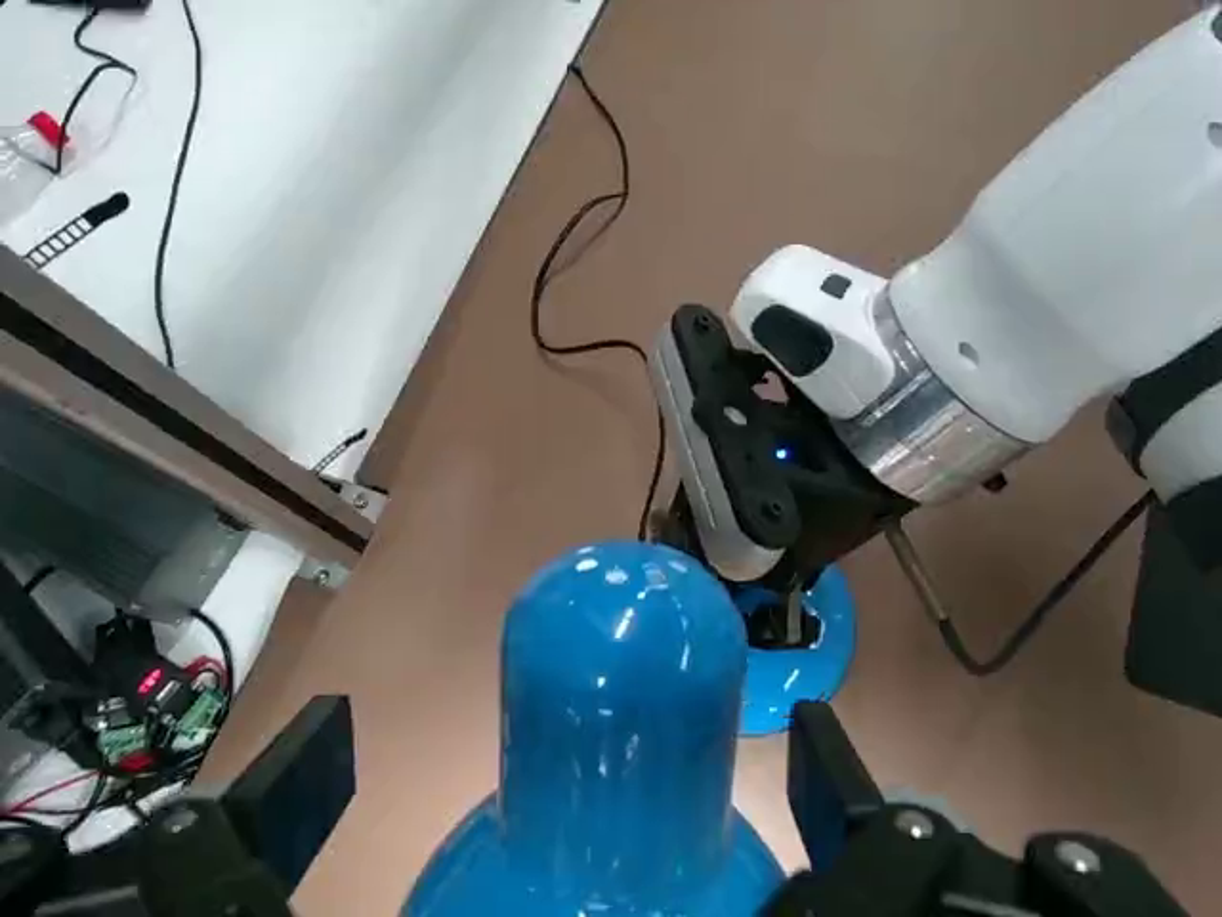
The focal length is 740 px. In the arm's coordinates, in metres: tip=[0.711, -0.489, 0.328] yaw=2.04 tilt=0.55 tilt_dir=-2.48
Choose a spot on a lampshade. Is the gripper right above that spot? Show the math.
Lampshade: pixel (621, 698)
Spot straight below the gripper: (575, 709)
Gap right in the picture: about 0.012 m
Gap up in the picture: about -0.001 m
Picture right, in the arm's axes = (cos(yaw), sin(yaw)) = (cos(2.04), sin(2.04)) = (-0.452, 0.892)
Picture up, in the arm's axes = (-sin(yaw), cos(yaw)) = (-0.892, -0.452)
Move = gap right * picture right + gap up * picture up = 0.012 * (-0.452, 0.892) + (-0.001) * (-0.892, -0.452) = (-0.005, 0.011) m
Target = tip + move = (0.711, -0.489) + (-0.005, 0.011) = (0.706, -0.478) m
Length of the move = sqrt((-0.005)^2 + 0.011^2) = 0.012 m
Lined up (within 0.02 m)? 0.012 < 0.02, so yes
